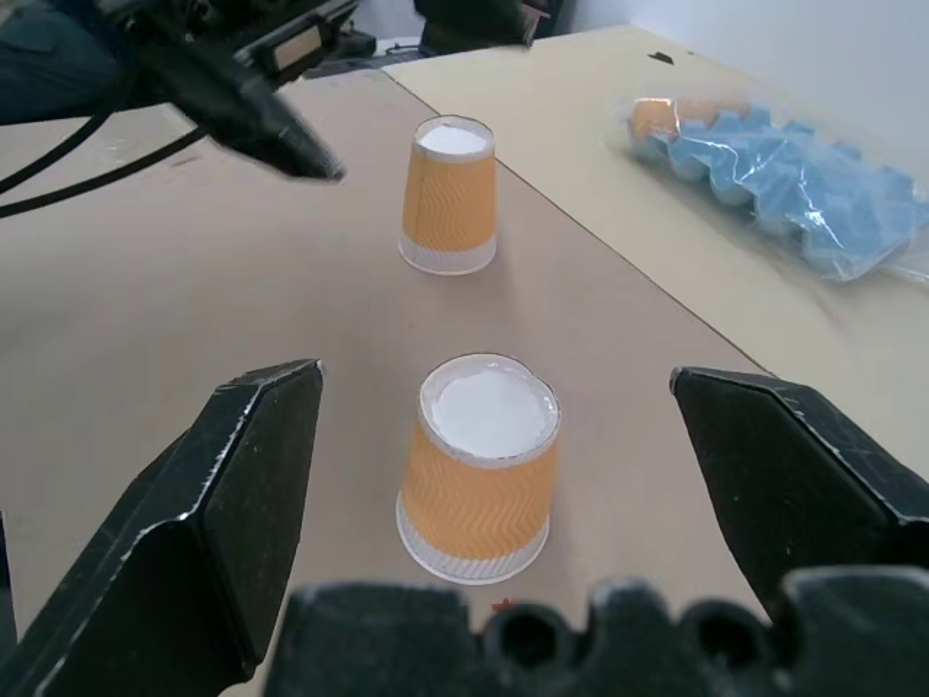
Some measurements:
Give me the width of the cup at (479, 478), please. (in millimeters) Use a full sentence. In reality, the cup at (479, 478) is 58 millimeters wide.
